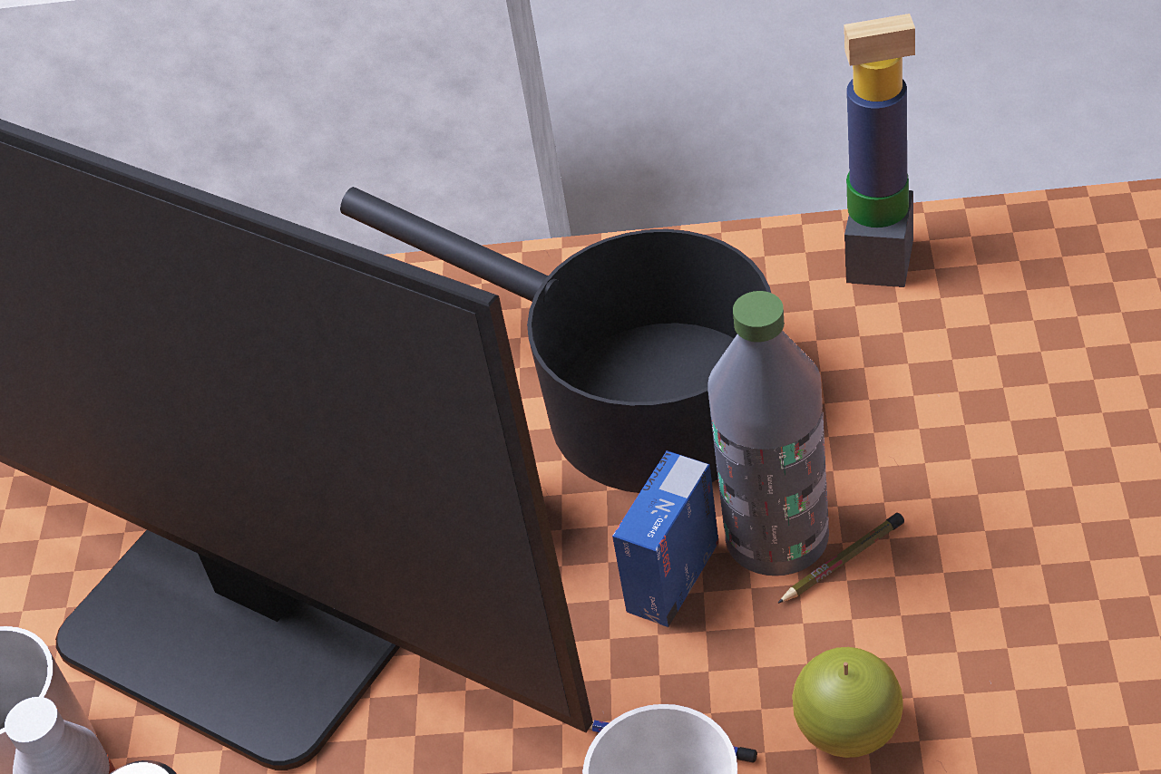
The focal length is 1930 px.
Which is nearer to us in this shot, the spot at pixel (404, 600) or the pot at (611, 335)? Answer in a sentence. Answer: Of the two, the spot at pixel (404, 600) and the pot at (611, 335), the one nearest the camera is the spot at pixel (404, 600).
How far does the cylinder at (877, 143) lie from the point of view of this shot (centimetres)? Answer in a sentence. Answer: Along the camera's viewing axis, the cylinder at (877, 143) is 136 cm out.
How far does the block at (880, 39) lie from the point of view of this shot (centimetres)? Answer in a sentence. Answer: The camera sees the block at (880, 39) at a depth of 131 cm.
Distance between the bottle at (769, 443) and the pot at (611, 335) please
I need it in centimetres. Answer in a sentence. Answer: The bottle at (769, 443) and the pot at (611, 335) are 29 cm apart.
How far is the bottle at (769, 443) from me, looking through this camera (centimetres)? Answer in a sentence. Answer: The image puts the bottle at (769, 443) at a depth of 118 cm.
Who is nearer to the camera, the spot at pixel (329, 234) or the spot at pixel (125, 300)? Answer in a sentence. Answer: Between the spot at pixel (329, 234) and the spot at pixel (125, 300), the lens is nearest to the spot at pixel (125, 300).
